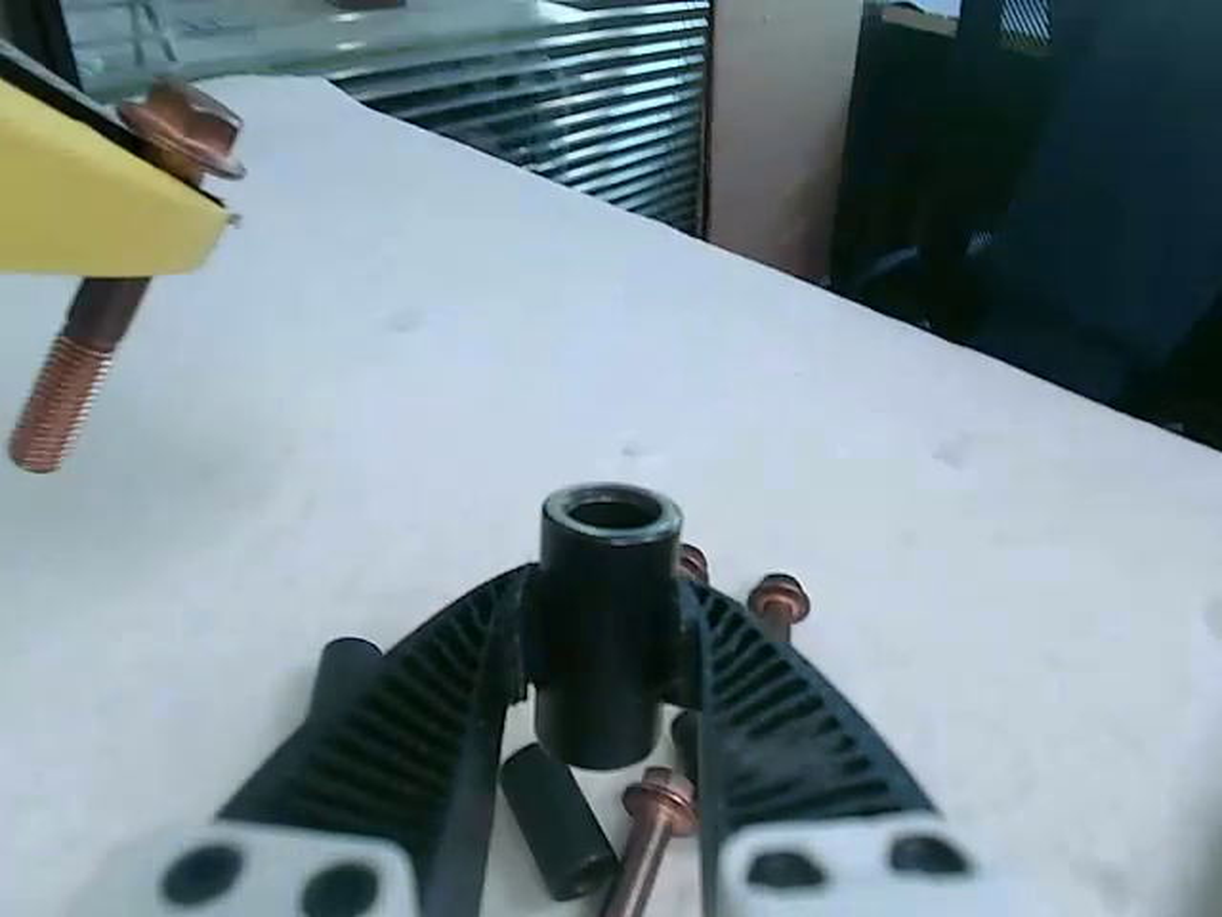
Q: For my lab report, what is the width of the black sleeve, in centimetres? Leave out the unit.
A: 2.2
